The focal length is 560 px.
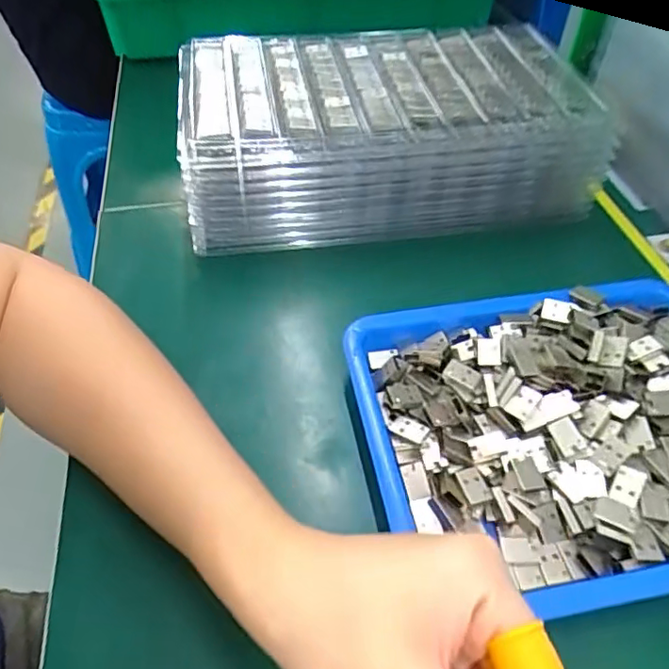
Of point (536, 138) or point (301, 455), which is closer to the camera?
point (301, 455)

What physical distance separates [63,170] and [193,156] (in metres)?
1.08

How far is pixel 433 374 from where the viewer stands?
0.31m

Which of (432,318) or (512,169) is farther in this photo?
(512,169)

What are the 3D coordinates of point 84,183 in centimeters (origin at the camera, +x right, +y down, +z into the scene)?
(-56.5, -34.1, 126.9)

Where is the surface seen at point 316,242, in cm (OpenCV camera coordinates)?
(-1.3, -6.7, 41.2)

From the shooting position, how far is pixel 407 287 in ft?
1.44

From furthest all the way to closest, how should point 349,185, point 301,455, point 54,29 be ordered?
1. point 54,29
2. point 349,185
3. point 301,455

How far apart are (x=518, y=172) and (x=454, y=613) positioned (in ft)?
1.03

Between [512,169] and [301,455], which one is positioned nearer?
[301,455]

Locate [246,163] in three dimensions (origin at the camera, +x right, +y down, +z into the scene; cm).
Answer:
(-5.6, -10.9, 35.9)

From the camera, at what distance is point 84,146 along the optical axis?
1.15m

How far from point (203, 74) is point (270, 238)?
0.17 meters

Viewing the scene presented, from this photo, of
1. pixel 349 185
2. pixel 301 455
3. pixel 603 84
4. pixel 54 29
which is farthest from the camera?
pixel 54 29

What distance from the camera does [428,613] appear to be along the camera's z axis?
168 mm

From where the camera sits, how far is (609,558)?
259mm

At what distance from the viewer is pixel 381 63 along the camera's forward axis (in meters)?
0.45

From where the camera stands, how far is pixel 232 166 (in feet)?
1.16

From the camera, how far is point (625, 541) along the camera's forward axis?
0.831ft

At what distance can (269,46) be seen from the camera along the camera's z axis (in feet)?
1.46

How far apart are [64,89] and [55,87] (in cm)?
4.4

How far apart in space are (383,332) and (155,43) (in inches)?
18.31

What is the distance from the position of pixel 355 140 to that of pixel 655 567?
284 millimetres
